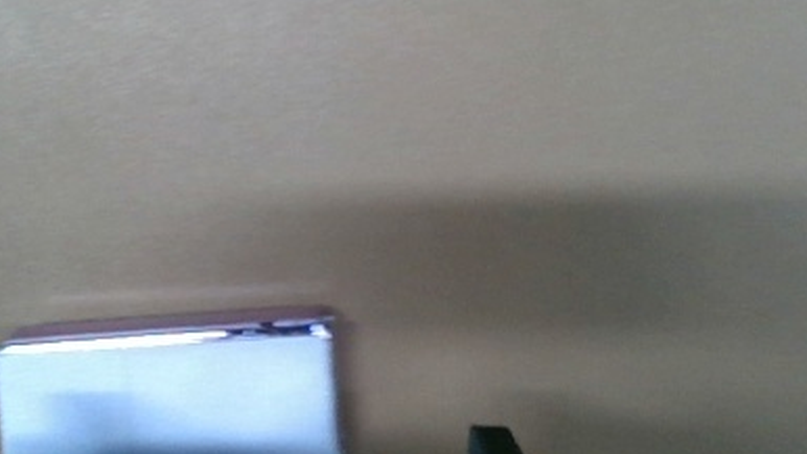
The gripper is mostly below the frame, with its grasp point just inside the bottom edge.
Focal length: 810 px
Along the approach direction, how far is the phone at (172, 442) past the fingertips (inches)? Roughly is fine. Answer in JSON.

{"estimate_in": 1}

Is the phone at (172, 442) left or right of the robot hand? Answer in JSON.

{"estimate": "left"}

